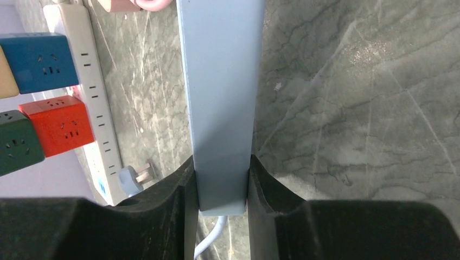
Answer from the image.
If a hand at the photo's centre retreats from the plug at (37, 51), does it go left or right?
right
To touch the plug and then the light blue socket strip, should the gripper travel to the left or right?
right
